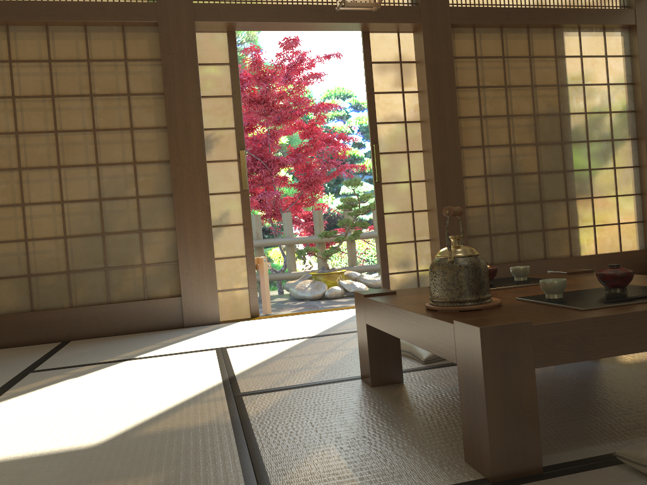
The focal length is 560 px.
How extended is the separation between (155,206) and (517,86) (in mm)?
3157

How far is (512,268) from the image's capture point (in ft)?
7.07

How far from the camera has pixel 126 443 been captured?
1.70 metres

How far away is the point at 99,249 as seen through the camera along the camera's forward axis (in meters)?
4.03

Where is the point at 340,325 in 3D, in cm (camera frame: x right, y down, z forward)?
(11, 53, 358)

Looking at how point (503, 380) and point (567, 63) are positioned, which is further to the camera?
point (567, 63)

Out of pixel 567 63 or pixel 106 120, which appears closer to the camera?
pixel 106 120

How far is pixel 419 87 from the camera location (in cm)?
466

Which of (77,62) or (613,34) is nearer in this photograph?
(77,62)

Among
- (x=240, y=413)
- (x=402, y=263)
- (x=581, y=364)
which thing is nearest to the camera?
(x=240, y=413)

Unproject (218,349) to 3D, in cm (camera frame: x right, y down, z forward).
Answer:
(-58, 59, 310)

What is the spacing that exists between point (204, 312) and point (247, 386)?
1932 millimetres

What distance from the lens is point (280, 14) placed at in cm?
425

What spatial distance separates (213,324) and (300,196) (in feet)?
12.6

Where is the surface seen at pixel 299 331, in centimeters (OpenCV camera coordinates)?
(-15, 55, 349)

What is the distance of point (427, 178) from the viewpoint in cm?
465

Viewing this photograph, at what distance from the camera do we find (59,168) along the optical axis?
13.0ft

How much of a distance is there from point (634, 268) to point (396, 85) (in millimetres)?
2678

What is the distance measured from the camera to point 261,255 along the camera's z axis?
697 cm

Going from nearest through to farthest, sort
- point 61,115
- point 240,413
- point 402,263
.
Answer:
point 240,413, point 61,115, point 402,263

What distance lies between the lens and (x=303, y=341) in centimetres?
312

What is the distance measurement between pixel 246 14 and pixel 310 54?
22.8ft

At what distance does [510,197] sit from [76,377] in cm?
363
